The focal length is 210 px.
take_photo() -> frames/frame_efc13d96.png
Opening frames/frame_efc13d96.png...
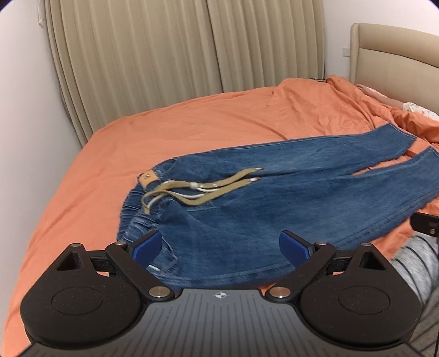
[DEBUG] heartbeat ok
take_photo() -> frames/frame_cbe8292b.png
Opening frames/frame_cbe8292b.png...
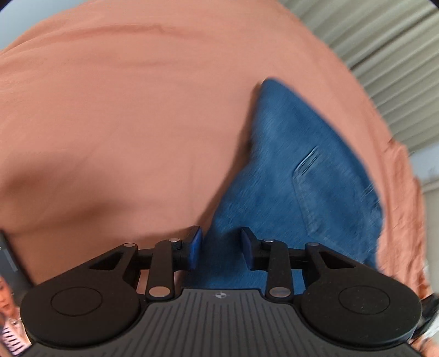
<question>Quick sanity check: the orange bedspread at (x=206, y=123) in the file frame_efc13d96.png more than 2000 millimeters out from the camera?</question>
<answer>no</answer>
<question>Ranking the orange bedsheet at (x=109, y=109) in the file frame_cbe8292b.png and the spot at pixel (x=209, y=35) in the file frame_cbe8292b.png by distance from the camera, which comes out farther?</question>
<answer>spot at pixel (x=209, y=35) in the file frame_cbe8292b.png</answer>
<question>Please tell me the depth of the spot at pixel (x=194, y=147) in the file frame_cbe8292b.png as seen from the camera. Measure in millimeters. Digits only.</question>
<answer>147</answer>
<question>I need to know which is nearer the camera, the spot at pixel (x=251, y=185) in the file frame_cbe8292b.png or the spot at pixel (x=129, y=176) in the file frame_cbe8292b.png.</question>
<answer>spot at pixel (x=129, y=176) in the file frame_cbe8292b.png</answer>
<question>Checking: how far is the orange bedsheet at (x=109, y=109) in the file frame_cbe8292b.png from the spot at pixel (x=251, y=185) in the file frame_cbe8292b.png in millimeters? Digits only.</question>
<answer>117</answer>
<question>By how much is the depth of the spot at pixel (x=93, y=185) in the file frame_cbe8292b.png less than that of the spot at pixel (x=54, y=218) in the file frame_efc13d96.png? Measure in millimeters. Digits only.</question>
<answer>337</answer>
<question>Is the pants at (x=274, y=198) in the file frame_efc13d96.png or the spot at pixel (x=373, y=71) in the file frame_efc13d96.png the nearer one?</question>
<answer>pants at (x=274, y=198) in the file frame_efc13d96.png</answer>
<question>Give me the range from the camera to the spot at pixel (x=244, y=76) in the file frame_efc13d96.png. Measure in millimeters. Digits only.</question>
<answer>1554</answer>
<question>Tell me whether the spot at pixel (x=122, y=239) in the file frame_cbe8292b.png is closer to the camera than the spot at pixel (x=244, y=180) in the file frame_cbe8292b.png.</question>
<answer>yes</answer>
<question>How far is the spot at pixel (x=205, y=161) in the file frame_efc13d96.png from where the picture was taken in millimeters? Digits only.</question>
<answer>560</answer>
